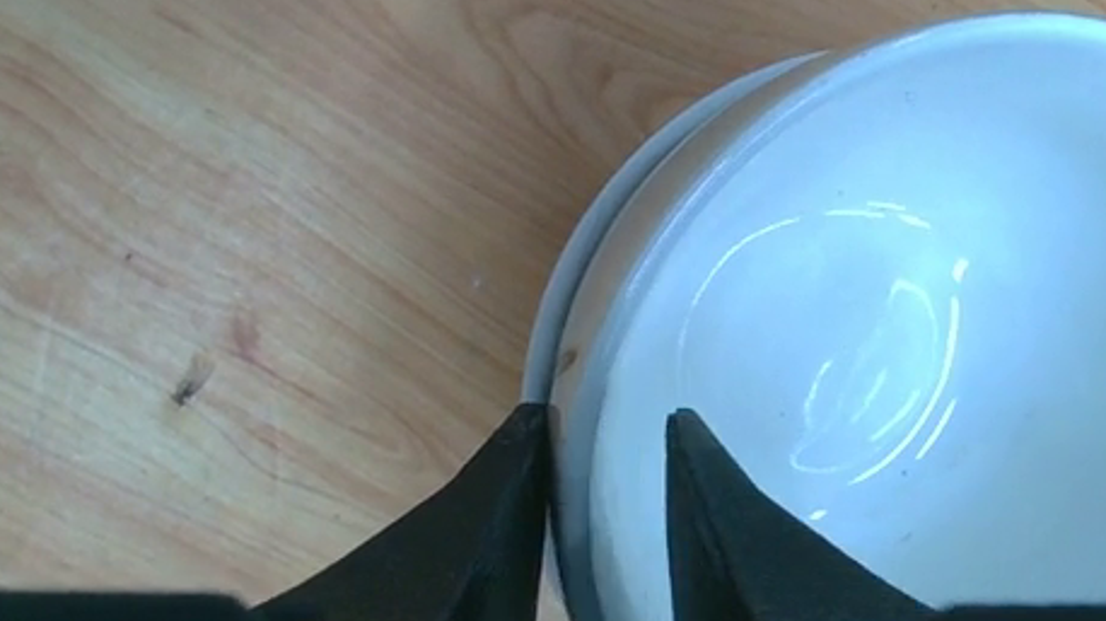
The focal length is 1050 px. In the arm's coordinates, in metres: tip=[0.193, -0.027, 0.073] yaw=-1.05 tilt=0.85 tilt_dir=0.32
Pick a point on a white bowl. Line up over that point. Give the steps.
White bowl: pixel (959, 254)
Going straight down, the gripper lands at: (600, 430)
Gap right in the picture ≈ 0.063 m
Gap up in the picture ≈ 0.026 m
Picture right, in the arm's axes = (cos(yaw), sin(yaw)) = (cos(-1.05), sin(-1.05)) = (0.498, -0.867)
Picture up, in the arm's axes = (-sin(yaw), cos(yaw)) = (0.867, 0.498)
Move = gap right × picture right + gap up × picture up = 0.063 × (0.498, -0.867) + 0.026 × (0.867, 0.498) = (0.054, -0.042) m
Target = tip + move = (0.193, -0.027) + (0.054, -0.042) = (0.247, -0.069) m
Distance to move = √(0.054² + (-0.042)²) = 0.068 m
Lined up to begin with (within 0.02 m)? 0.068 ≥ 0.02, so no
